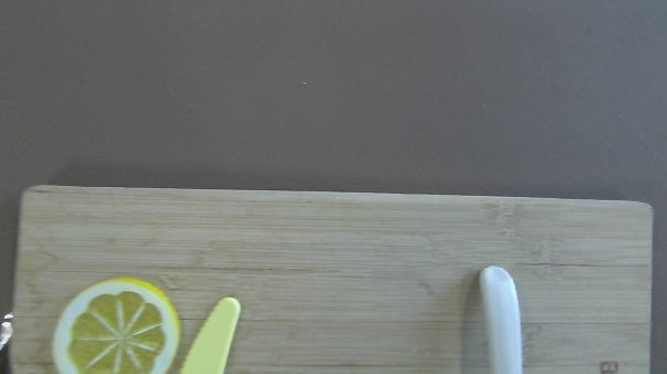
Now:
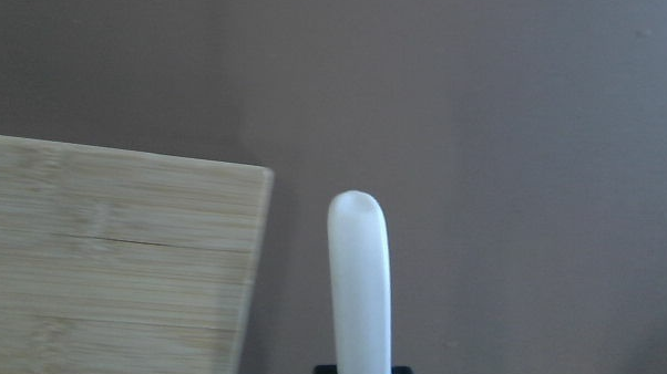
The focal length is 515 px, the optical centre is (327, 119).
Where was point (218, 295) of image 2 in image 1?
[632, 298]
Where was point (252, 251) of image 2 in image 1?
[649, 265]
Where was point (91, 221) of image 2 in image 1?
[540, 253]
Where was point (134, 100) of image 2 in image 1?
[538, 161]
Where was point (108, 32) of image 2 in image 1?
[513, 114]
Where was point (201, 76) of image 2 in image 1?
[580, 139]
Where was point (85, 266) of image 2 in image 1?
[541, 284]
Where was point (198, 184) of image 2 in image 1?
[607, 219]
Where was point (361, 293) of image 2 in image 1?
out of view
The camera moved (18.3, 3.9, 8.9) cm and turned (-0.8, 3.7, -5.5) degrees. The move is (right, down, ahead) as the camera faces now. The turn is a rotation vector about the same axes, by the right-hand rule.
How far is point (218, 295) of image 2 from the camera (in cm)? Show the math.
Match in image 1: (632, 298)
Lens distortion: small
Corrected for the turn = (632, 298) rotated by (0.8, -3.7, 5.5) degrees = (570, 310)
Parallax in x = 570 − 218 = 352 px
Pixels from centre = 570 − 327 = 243 px
Depth = (focal length × move right − pixels from centre × move ahead) / parallax = (515 × 18.3 − 243 × 8.9) / 352 = (9424.5 − 2162.7) / 352 = 7261.8 / 352 = 20.6 cm
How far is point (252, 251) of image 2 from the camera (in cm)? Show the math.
Match in image 1: (649, 265)
Lens distortion: small
Corrected for the turn = (649, 265) rotated by (0.8, -3.7, 5.5) degrees = (589, 280)
Parallax in x = 589 − 252 = 337 px
Pixels from centre = 589 − 327 = 262 px
Depth = (focal length × move right − pixels from centre × move ahead) / parallax = (515 × 18.3 − 262 × 8.9) / 337 = (9424.5 − 2331.8) / 337 = 7092.7 / 337 = 21.0 cm
